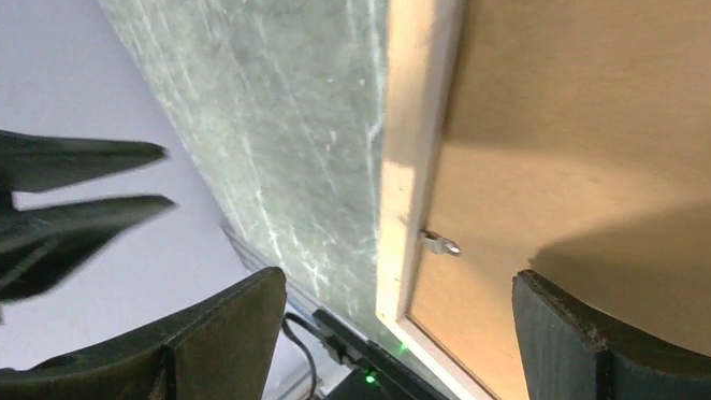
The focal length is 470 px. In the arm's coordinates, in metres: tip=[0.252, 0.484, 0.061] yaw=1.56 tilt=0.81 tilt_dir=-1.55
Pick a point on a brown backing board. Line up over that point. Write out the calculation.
Brown backing board: pixel (650, 169)
Going straight down, the gripper lands at: (470, 219)
Gap right in the picture ≈ 0.043 m
Gap up in the picture ≈ 0.053 m
Picture right, in the arm's axes = (cos(yaw), sin(yaw)) = (cos(1.56), sin(1.56)) = (0.011, 1.000)
Picture up, in the arm's axes = (-sin(yaw), cos(yaw)) = (-1.000, 0.011)
Move = gap right · picture right + gap up · picture up = 0.043 · (0.011, 1.000) + 0.053 · (-1.000, 0.011) = (-0.053, 0.044) m
New position = tip + move = (0.252, 0.484) + (-0.053, 0.044) = (0.199, 0.528) m
Distance to move = √((-0.053)² + 0.044²) = 0.069 m
Lined up before moving (within 0.02 m)? 0.069 ≥ 0.02, so no
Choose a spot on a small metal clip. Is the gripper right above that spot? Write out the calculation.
Small metal clip: pixel (440, 246)
Going straight down, the gripper lands at: (470, 219)
Gap right in the picture ≈ -0.011 m
Gap up in the picture ≈ -0.024 m
Picture right, in the arm's axes = (cos(yaw), sin(yaw)) = (cos(1.56), sin(1.56)) = (0.011, 1.000)
Picture up, in the arm's axes = (-sin(yaw), cos(yaw)) = (-1.000, 0.011)
Move = gap right · picture right + gap up · picture up = -0.011 · (0.011, 1.000) + (-0.024) · (-1.000, 0.011) = (0.024, -0.011) m
New position = tip + move = (0.252, 0.484) + (0.024, -0.011) = (0.276, 0.473) m
Distance to move = √(0.024² + (-0.011)²) = 0.026 m
Lined up (within 0.02 m)? 0.026 ≥ 0.02, so no
